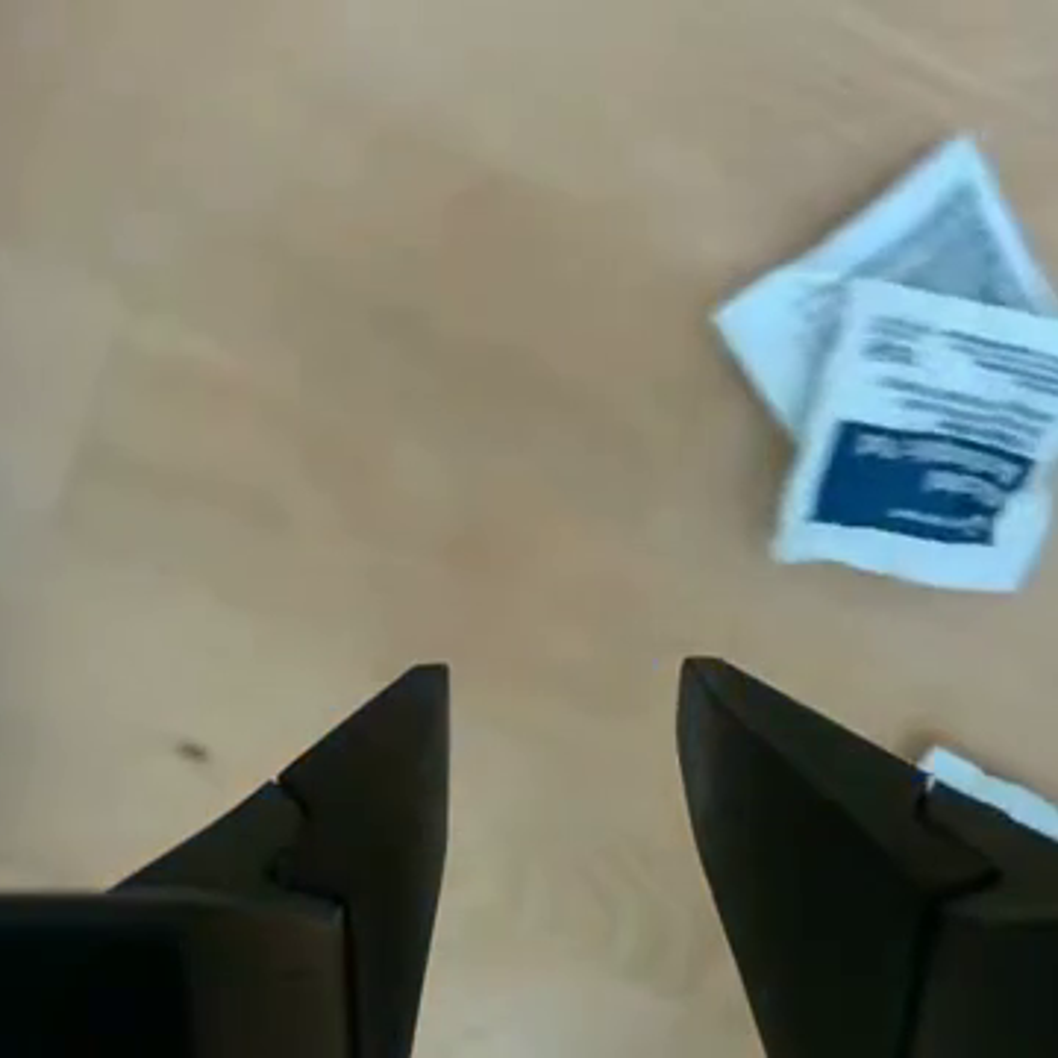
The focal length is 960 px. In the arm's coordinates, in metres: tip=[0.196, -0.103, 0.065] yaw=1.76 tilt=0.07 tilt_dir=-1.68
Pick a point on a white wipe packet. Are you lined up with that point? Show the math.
White wipe packet: at (965, 383)
Where the gripper would land: (551, 504)
Error right in the picture: about 0.069 m
Error up in the picture: about 0.024 m
Picture right, in the arm's axes = (cos(yaw), sin(yaw)) = (cos(1.76), sin(1.76)) = (-0.188, 0.982)
Picture up, in the arm's axes = (-sin(yaw), cos(yaw)) = (-0.982, -0.188)
Move = error right * picture right + error up * picture up = 0.069 * (-0.188, 0.982) + 0.024 * (-0.982, -0.188) = (-0.037, 0.063) m
Goal = tip + move = (0.196, -0.103) + (-0.037, 0.063) = (0.159, -0.040) m
Length of the move = sqrt((-0.037)^2 + 0.063^2) = 0.073 m
Lined up (within 0.02 m)? 0.073 >= 0.02, so no
